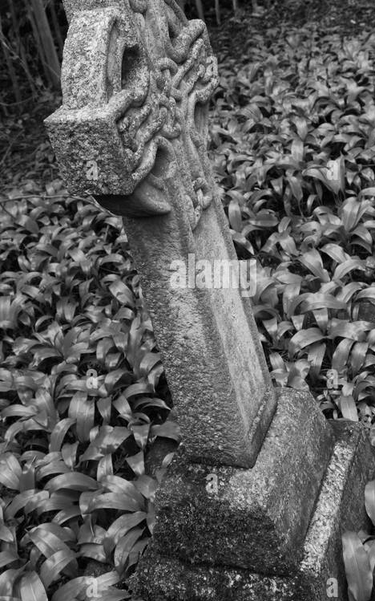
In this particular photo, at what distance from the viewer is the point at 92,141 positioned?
1.86 m

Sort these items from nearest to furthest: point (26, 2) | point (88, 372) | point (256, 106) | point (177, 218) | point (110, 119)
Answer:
point (110, 119)
point (177, 218)
point (88, 372)
point (256, 106)
point (26, 2)

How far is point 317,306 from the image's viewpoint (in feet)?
12.4

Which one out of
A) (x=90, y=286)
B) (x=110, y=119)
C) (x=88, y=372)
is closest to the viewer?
(x=110, y=119)

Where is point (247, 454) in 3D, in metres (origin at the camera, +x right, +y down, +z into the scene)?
(0.20, 0.52, 2.51)

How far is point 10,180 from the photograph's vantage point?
5992mm

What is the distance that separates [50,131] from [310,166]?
10.2ft

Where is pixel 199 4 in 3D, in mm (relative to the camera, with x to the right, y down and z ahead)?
(124, -2871, 7260)

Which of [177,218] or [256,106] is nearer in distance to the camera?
[177,218]

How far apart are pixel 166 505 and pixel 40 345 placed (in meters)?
1.83

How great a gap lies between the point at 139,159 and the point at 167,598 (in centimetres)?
159

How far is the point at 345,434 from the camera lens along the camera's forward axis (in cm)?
300

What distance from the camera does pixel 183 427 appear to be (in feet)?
8.42

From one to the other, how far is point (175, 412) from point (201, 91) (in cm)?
108

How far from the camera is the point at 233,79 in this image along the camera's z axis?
20.1 ft

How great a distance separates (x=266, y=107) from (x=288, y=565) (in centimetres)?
394

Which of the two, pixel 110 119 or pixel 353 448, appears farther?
pixel 353 448

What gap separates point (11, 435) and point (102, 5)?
229 centimetres

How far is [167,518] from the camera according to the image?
260cm

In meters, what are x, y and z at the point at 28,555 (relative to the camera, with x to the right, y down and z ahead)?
(-0.70, 1.12, 3.26)

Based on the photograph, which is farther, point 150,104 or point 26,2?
point 26,2

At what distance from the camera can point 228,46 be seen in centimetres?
684

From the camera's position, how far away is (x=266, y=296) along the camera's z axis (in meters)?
3.99
